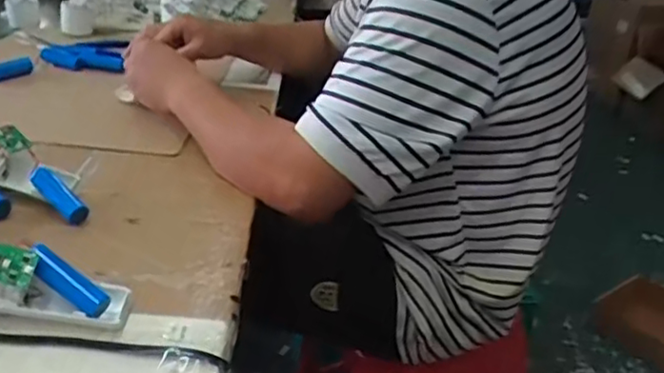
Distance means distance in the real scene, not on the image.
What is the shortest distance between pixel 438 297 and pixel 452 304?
0.083ft

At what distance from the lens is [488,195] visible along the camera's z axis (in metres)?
0.758

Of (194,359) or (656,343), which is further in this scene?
(656,343)

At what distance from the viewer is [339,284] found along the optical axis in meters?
0.801

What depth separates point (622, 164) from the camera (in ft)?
7.730

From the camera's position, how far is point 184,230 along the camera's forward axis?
618 mm

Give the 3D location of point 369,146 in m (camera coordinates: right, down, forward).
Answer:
(0.036, -0.039, 0.627)

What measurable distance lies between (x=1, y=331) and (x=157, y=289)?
0.410 ft

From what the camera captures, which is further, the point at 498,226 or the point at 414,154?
the point at 498,226

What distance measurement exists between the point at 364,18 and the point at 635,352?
1232mm

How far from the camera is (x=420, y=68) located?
63.0 cm

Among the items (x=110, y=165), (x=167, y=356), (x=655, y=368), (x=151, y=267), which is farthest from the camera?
(x=655, y=368)

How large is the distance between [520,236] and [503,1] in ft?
0.971

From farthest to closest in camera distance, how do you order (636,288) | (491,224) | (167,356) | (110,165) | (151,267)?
(636,288)
(491,224)
(110,165)
(151,267)
(167,356)

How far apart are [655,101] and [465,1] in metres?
2.254

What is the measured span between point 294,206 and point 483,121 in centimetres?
22.1

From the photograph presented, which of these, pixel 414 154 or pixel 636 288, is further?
pixel 636 288

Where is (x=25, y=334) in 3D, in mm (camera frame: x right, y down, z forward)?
(-228, 110, 467)

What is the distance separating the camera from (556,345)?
1.556 metres

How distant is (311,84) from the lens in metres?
1.063

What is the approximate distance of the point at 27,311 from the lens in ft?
1.521

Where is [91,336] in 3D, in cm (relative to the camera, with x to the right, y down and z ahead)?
(-17.9, 11.2, 46.9)

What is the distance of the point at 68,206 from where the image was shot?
601mm
